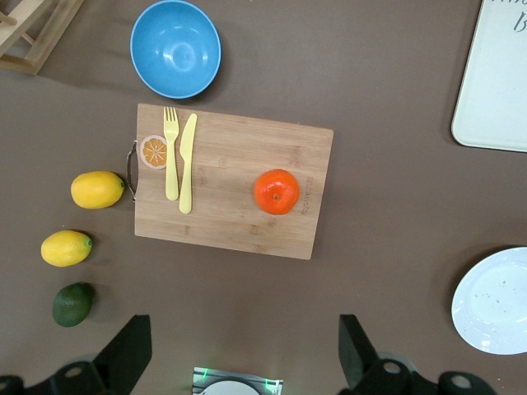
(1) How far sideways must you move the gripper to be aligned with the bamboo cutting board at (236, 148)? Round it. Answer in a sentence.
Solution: Centering the tool tip on the bamboo cutting board calls for a sideways translation of 4 centimeters to the left.
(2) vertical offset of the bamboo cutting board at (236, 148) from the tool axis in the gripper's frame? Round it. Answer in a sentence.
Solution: The up/down offset of the bamboo cutting board at (236, 148) from the tool axis, in the tool frame, is 12 centimeters up.
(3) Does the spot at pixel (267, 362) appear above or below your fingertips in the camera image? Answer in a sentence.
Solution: The spot at pixel (267, 362) appears below the fingertips in the camera image.
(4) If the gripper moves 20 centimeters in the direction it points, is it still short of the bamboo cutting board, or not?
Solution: Yes.
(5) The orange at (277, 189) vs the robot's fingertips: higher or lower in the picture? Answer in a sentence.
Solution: The orange at (277, 189) is higher in the picture.
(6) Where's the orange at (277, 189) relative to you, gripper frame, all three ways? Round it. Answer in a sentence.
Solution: Reaching the orange at (277, 189) means the fingers travel 3 centimeters to the right, 5 centimeters up and 35 centimeters forward.
